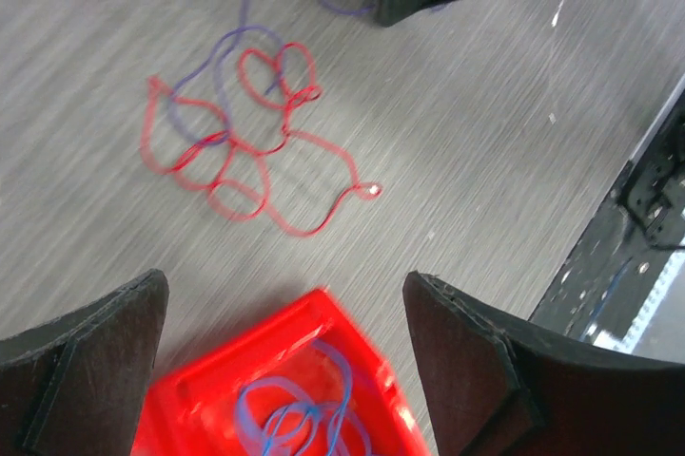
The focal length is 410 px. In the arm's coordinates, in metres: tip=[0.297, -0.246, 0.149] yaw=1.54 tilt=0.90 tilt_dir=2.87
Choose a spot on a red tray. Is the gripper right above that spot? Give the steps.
Red tray: at (185, 427)
Where the gripper would land: (236, 255)
Gap right in the picture ≈ -0.034 m
Gap up in the picture ≈ -0.088 m
Picture right, in the arm's axes = (cos(yaw), sin(yaw)) = (cos(1.54), sin(1.54)) = (0.031, 1.000)
Picture up, in the arm's axes = (-sin(yaw), cos(yaw)) = (-1.000, 0.031)
Move = gap right × picture right + gap up × picture up = -0.034 × (0.031, 1.000) + (-0.088) × (-1.000, 0.031) = (0.087, -0.037) m
New position = tip + move = (0.297, -0.246) + (0.087, -0.037) = (0.384, -0.283) m
Distance to move = √(0.087² + (-0.037)²) = 0.095 m
Lined up (within 0.02 m)? 0.095 ≥ 0.02, so no
